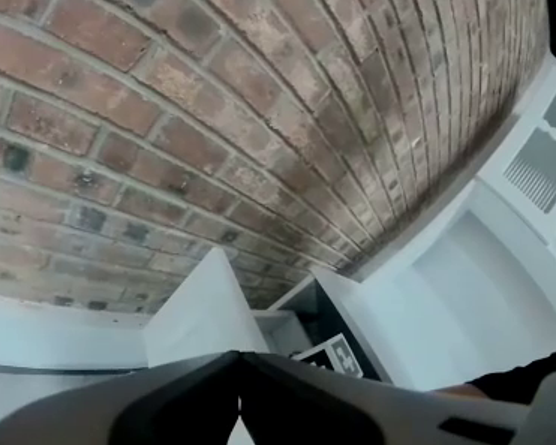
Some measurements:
camera-to-spot at (72, 83) distance	16.5cm
depth at the spot at (292, 159)	41.0cm
range the spot at (72, 83) to the spot at (292, 159)	34.5cm
the spot at (81, 186)/the spot at (388, 201) farther from lens	The spot at (388, 201)
the spot at (288, 303) rearward offset from the spot at (218, 313)	28.2cm
estimated depth of the spot at (191, 180)	33.1cm
direct distance the spot at (191, 180)–the spot at (288, 303)	34.7cm
